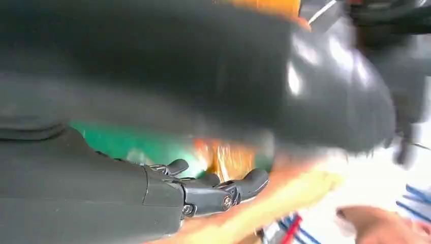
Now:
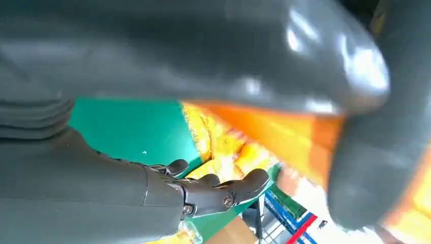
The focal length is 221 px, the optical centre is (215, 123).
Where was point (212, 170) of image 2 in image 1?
hidden
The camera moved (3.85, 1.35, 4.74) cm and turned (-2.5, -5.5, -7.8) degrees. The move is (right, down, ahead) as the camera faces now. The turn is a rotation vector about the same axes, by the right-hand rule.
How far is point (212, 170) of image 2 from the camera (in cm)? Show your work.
In image 1: hidden, so can't triangulate
Depth by eye ≈ 47.7 cm
